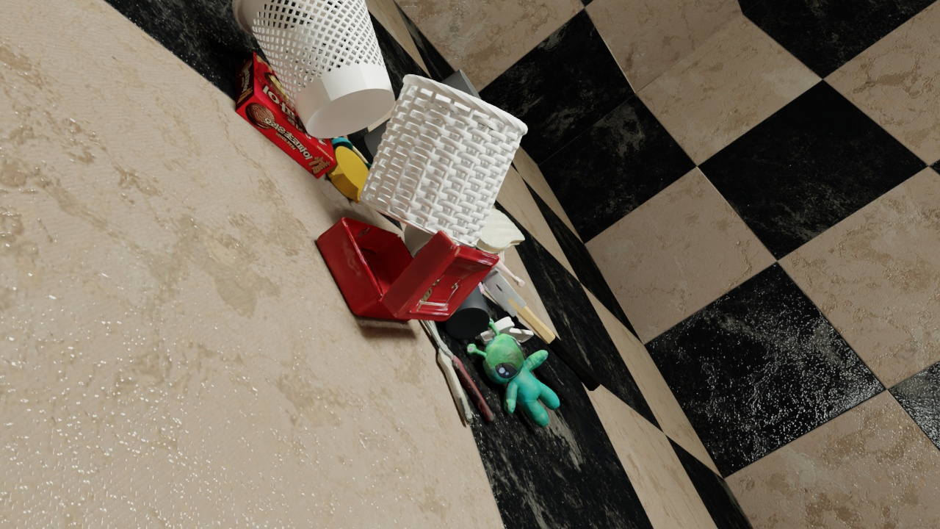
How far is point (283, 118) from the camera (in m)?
0.96
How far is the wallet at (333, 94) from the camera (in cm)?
116.2
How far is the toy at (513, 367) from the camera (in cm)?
109.3
